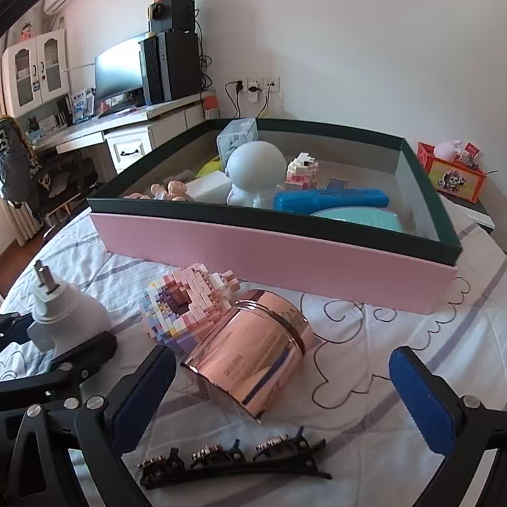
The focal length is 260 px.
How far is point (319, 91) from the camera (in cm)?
100.1
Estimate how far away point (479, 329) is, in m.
0.144
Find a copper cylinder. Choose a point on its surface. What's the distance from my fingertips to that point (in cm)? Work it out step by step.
Where the fingertips would meet: at (282, 347), depth ≈ 12.9 cm
Copper cylinder: at (254, 348), depth ≈ 10.5 cm
Ahead = object depth − fingertip depth = 10.5 − 12.9 = -2.4 cm
Right of the fingertips ≈ -1.2 cm
Down from the fingertips ≈ -0.6 cm
Total distance = √(ahead² + right² + down²) = √((-2.4)² + (-1.2)² + (-0.6)²) = 2.7 cm
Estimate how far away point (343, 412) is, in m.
0.116
